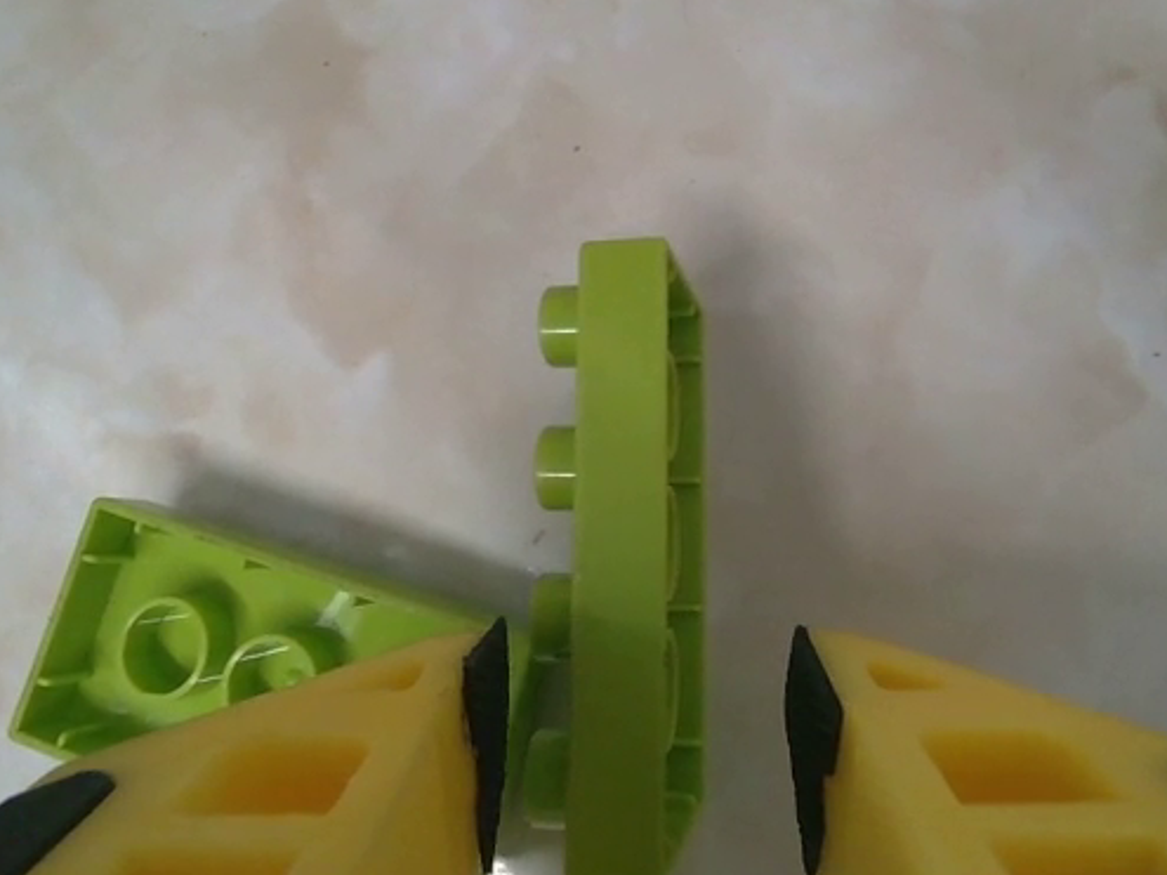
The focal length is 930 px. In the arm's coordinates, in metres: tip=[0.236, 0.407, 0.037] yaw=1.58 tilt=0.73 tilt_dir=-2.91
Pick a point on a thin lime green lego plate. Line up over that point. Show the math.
Thin lime green lego plate: pixel (618, 777)
Spot straight below the gripper: (647, 676)
Gap right in the image ≈ -0.001 m
Gap up in the image ≈ -0.008 m
Image right, in the arm's axes = (cos(yaw), sin(yaw)) = (cos(1.58), sin(1.58)) = (-0.009, 1.000)
Image up, in the arm's axes = (-sin(yaw), cos(yaw)) = (-1.000, -0.009)
Move = gap right × image right + gap up × image up = -0.001 × (-0.009, 1.000) + (-0.008) × (-1.000, -0.009) = (0.008, -0.001) m
Target = tip + move = (0.236, 0.407) + (0.008, -0.001) = (0.244, 0.406) m
Distance to move = √(0.008² + (-0.001)²) = 0.008 m
Lined up already (within 0.02 m)? 0.008 < 0.02, so yes
